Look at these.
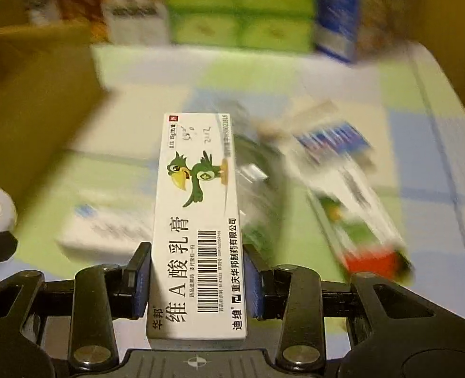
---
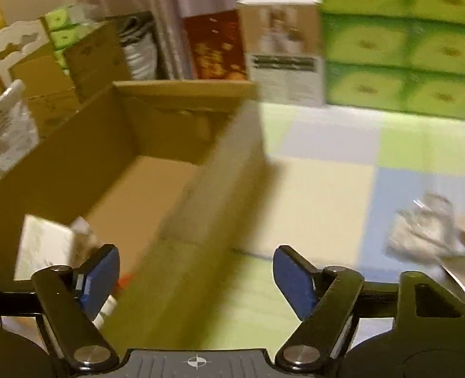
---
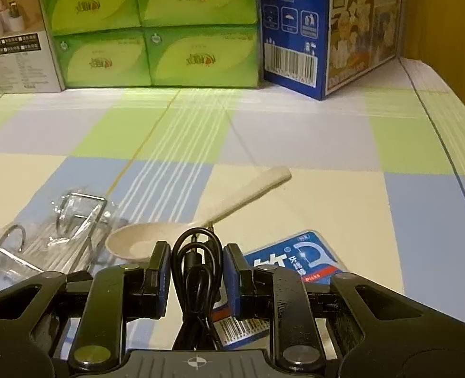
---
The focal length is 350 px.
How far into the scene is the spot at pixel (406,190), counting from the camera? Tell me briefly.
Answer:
The depth of the spot at pixel (406,190) is 10.4 inches.
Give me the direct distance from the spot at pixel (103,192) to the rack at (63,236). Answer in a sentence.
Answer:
The real-world distance between the spot at pixel (103,192) and the rack at (63,236) is approximately 2.9 inches.
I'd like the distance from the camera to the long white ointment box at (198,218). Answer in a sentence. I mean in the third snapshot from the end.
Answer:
The long white ointment box at (198,218) sits 5.4 inches from the camera.
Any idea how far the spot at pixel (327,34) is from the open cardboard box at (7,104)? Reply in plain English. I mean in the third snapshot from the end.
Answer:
Straight-line distance, the spot at pixel (327,34) to the open cardboard box at (7,104): 20.2 inches.
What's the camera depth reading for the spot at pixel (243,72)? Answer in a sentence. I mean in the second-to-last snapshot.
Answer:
From where the picture was taken, the spot at pixel (243,72) is about 23.2 inches away.
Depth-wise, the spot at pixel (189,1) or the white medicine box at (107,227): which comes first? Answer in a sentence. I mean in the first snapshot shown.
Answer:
Between the spot at pixel (189,1) and the white medicine box at (107,227), the one more in the foreground is the white medicine box at (107,227).
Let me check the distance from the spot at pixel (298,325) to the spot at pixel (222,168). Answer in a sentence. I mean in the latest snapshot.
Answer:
The distance separating the spot at pixel (298,325) and the spot at pixel (222,168) is roughly 9.1 inches.
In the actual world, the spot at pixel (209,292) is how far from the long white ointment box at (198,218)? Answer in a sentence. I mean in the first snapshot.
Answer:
The distance separating the spot at pixel (209,292) and the long white ointment box at (198,218) is roughly 1.2 inches.
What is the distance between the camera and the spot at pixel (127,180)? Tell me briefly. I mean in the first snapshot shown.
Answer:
The depth of the spot at pixel (127,180) is 15.5 inches.
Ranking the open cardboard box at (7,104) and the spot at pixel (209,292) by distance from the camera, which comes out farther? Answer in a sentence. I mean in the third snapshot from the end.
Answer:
As for the open cardboard box at (7,104) and the spot at pixel (209,292), the farther away is the open cardboard box at (7,104).
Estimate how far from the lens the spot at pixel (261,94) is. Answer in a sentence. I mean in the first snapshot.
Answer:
The z-distance from the camera to the spot at pixel (261,94) is 20.1 inches.
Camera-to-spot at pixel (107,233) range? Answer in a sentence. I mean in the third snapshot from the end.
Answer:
The estimated depth of the spot at pixel (107,233) from the camera is 12.1 inches.
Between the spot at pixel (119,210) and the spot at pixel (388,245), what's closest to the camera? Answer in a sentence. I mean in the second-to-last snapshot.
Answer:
Between the spot at pixel (119,210) and the spot at pixel (388,245), the one closer to the camera is the spot at pixel (388,245).
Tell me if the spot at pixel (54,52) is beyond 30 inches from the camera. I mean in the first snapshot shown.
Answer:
nope
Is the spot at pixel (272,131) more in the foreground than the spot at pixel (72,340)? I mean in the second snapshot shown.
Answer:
nope
